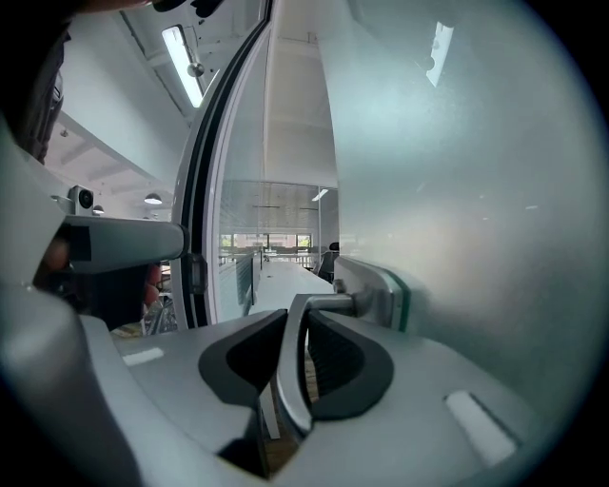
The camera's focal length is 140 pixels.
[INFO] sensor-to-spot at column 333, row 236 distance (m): 3.33
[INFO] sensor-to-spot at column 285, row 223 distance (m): 3.18
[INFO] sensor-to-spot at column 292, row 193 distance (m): 3.16
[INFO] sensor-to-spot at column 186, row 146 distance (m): 0.21
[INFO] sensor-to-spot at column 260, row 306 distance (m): 0.73
